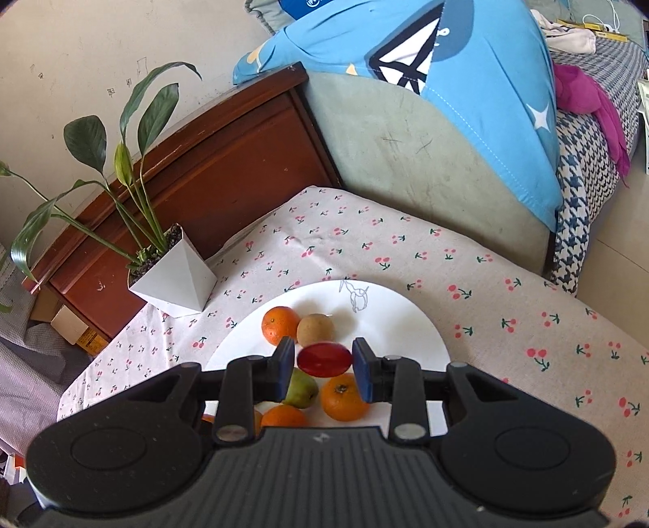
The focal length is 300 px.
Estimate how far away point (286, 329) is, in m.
0.225
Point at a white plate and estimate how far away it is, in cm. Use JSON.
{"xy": [368, 310], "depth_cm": 22.2}
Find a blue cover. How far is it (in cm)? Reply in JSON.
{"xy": [483, 66], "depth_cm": 15.0}
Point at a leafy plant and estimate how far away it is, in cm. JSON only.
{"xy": [84, 136], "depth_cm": 26.3}
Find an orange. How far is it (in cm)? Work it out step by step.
Position in the image: (280, 321)
Endpoints: (261, 330), (299, 319)
Span in the image = sqrt((299 - 261)**2 + (330 - 319)**2) = 40 px
Physical span ~ 3.1 cm
Depth = focal length * physical span / span in the image = 300 * 3.1 / 40 = 23.2 cm
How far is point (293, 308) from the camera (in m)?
0.257
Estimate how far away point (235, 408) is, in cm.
6.6
